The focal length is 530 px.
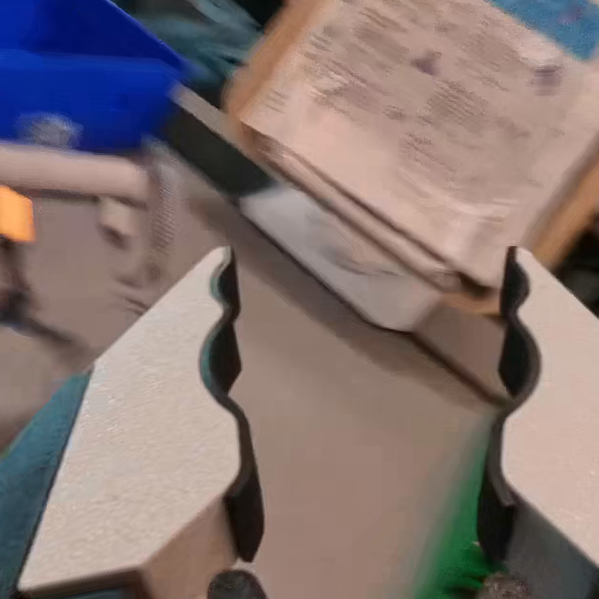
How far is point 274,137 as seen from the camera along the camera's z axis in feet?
1.63

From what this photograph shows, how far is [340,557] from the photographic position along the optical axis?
344 millimetres

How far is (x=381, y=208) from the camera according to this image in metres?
0.48

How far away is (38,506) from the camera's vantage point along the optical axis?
7.3 cm

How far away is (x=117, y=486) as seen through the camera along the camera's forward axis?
0.07 m

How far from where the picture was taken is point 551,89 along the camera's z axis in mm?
456

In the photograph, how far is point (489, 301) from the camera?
472 mm

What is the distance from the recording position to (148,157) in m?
0.60

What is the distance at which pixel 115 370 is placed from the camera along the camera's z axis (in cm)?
9.5

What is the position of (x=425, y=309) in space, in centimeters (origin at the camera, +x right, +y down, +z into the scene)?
(15.6, 1.1, 62.5)
